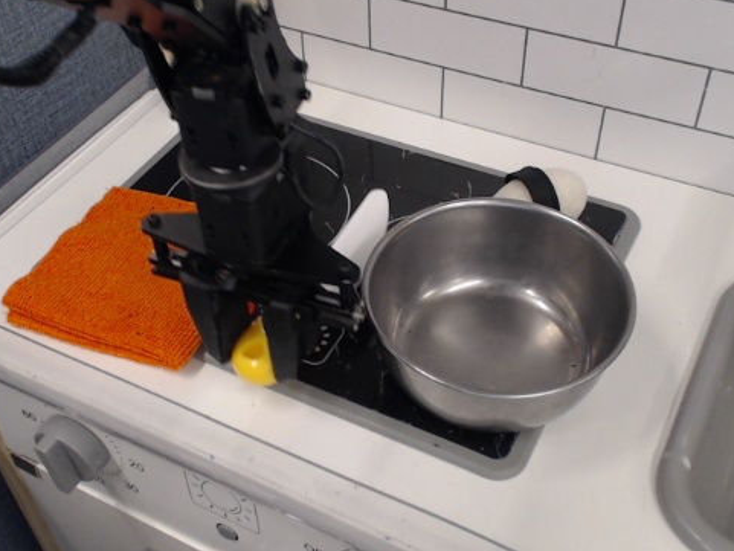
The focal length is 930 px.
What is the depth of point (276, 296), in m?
0.383
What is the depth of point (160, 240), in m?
0.407
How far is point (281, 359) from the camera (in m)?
0.404
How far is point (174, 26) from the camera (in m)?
0.294
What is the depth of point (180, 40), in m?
0.314
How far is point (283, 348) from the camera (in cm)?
39.8
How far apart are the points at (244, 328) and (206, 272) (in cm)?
4.7
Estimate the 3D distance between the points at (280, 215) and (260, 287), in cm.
3.4
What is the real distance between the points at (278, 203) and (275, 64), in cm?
6.1
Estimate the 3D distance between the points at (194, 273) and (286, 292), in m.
0.043
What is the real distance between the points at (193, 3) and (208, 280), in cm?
14.6
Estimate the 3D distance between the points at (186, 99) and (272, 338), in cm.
11.2
